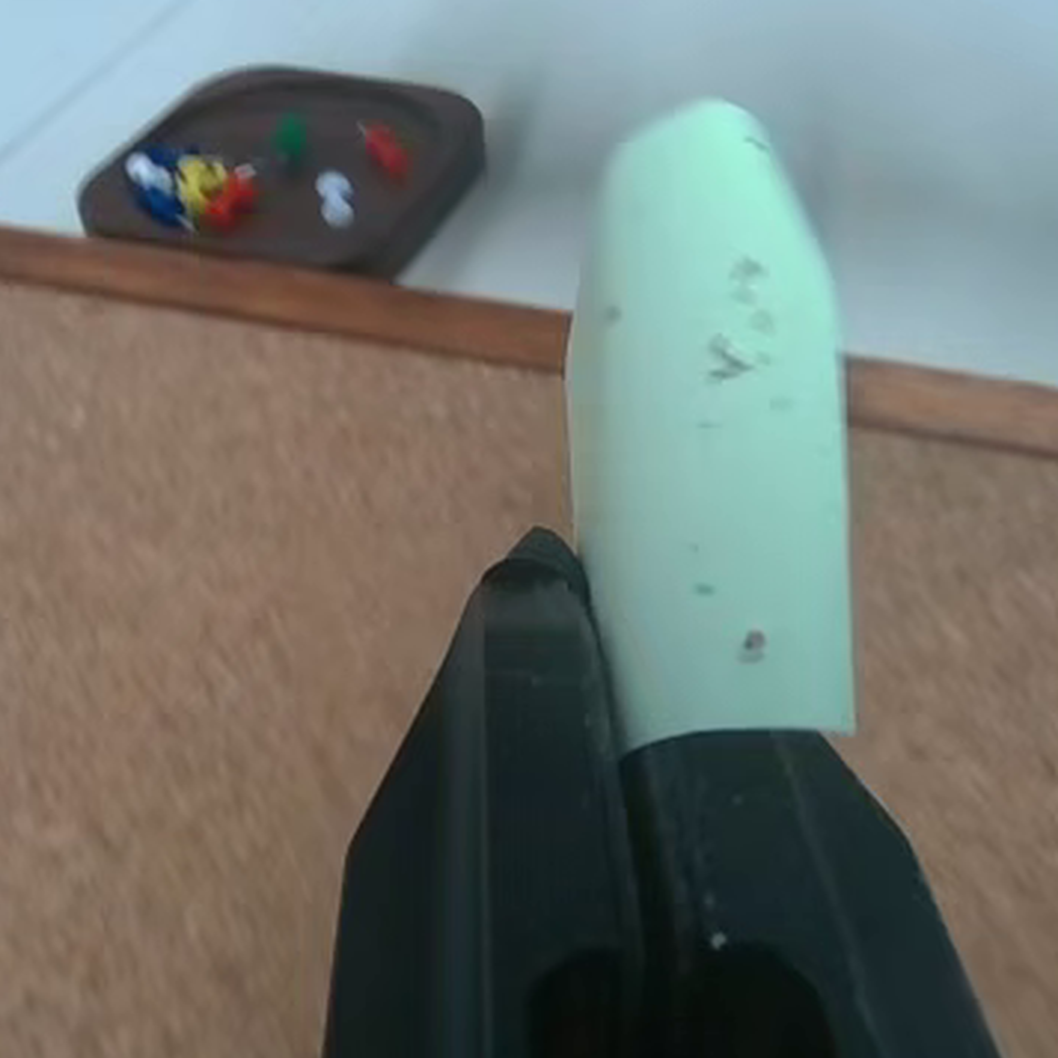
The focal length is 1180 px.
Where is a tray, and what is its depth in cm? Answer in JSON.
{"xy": [426, 138], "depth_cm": 30.9}
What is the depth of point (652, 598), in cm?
7.5
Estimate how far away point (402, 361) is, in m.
0.237
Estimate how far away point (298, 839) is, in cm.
16.1
